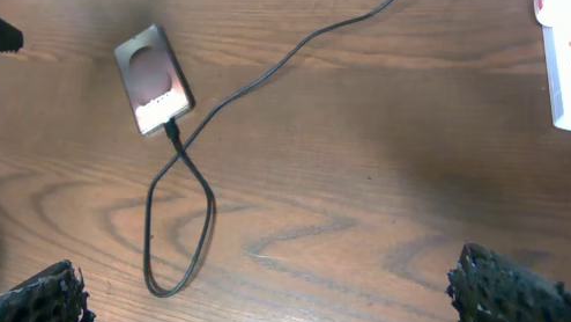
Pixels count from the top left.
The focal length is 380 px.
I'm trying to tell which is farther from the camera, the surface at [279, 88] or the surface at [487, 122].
the surface at [279, 88]
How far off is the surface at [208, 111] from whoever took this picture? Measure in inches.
approximately 18.2 in
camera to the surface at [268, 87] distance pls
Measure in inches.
approximately 18.0 in
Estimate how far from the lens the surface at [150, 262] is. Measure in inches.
approximately 16.0 in
